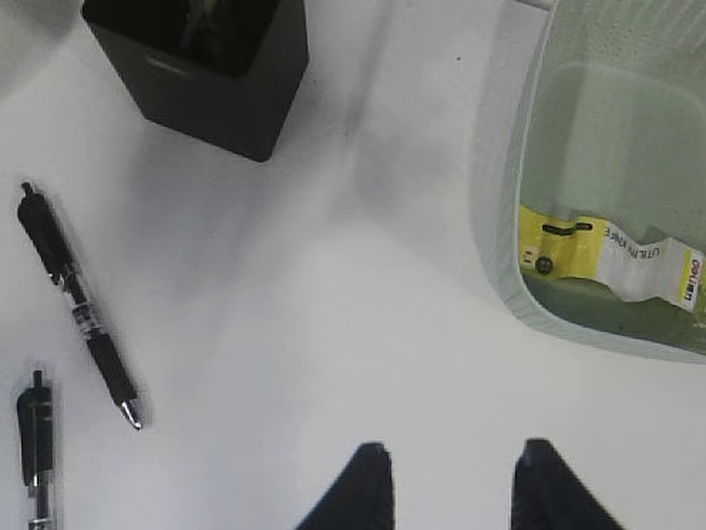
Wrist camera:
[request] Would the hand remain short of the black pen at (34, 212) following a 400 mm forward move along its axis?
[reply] no
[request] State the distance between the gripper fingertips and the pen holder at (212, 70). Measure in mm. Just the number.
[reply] 255
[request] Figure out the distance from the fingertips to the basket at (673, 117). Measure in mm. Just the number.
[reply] 392
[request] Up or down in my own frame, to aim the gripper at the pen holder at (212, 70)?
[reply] up
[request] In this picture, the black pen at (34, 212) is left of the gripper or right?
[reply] left
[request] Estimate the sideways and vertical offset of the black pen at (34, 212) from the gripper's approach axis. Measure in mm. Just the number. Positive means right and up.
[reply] -217, -33
